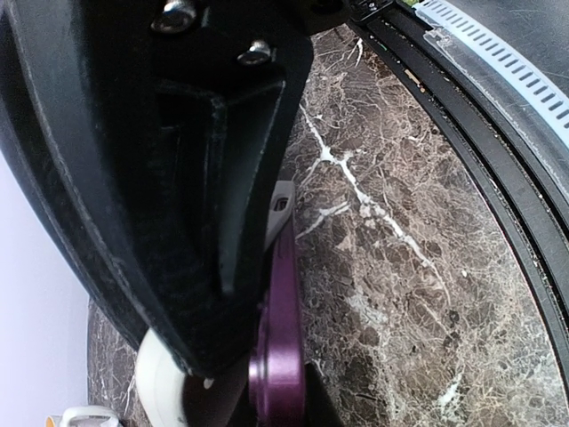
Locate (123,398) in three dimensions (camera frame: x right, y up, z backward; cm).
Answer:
(-24.5, -29.1, -38.0)

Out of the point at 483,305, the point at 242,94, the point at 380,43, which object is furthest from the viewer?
the point at 380,43

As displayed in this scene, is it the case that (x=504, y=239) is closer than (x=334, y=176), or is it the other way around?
(x=504, y=239)

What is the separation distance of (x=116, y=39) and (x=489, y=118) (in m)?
0.288

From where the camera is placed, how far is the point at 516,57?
210mm

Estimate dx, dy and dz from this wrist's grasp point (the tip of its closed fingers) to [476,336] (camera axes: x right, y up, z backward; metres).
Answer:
(0.137, -0.032, -0.079)

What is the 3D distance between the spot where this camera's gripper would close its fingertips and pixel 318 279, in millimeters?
180

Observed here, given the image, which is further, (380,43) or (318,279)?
(380,43)

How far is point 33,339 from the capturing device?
447 millimetres

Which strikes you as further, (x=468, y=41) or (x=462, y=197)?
(x=468, y=41)

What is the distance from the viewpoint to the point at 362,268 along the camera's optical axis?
24.7cm

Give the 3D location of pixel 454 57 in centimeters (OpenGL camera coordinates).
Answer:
(18.7, 16.5, -25.4)

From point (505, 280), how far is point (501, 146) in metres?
0.112

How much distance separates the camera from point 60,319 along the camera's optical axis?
520 millimetres

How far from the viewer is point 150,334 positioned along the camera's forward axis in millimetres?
55

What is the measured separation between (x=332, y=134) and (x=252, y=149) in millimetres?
279

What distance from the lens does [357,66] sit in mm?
339

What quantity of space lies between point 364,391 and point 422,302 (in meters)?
0.084

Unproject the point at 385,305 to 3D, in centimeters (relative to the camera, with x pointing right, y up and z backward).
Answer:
(8.5, -7.2, -22.3)

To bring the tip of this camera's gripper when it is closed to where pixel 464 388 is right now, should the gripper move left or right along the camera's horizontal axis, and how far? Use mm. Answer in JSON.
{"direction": "right", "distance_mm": 128}

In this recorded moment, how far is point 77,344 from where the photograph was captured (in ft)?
1.721

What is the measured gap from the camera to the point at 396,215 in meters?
0.245

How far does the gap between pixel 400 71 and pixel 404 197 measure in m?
0.156

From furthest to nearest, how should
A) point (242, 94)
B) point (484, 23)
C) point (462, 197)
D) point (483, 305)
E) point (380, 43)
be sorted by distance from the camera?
point (380, 43) > point (484, 23) > point (462, 197) > point (483, 305) > point (242, 94)

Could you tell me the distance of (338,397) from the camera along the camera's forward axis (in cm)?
21.4

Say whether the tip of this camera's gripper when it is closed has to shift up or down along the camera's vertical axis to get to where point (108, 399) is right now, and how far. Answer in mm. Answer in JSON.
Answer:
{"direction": "down", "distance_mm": 267}

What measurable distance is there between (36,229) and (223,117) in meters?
0.748
